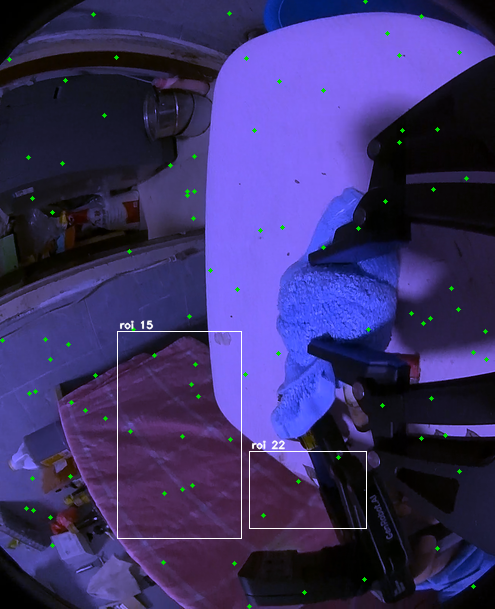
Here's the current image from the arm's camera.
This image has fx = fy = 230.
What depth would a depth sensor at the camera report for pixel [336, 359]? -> 8.9cm
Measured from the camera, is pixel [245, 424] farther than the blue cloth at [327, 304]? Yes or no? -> yes
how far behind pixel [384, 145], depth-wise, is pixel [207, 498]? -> 18.4cm
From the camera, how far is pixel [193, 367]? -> 49.7cm
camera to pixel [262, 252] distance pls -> 17.0cm
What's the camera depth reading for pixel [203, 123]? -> 68.3cm
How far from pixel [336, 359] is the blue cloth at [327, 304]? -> 2.5cm
